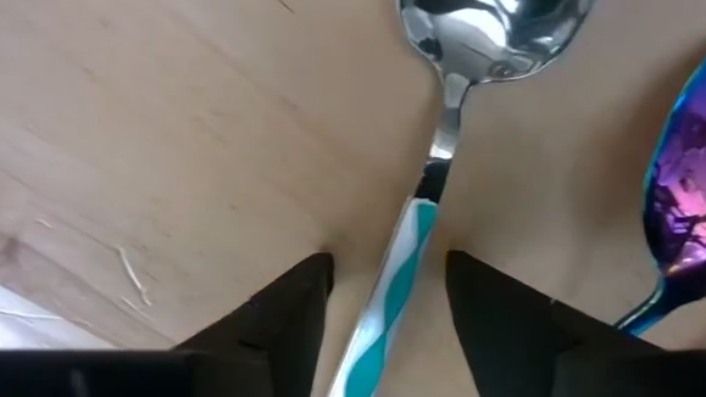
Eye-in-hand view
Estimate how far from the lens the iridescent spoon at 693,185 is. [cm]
8.2 centimeters
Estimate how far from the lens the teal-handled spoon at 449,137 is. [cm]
9.1 centimeters
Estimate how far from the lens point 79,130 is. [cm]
8.8 centimeters
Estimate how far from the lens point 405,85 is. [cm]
8.8 centimeters
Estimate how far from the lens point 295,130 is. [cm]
9.0 centimeters
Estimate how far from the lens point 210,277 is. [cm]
10.1 centimeters
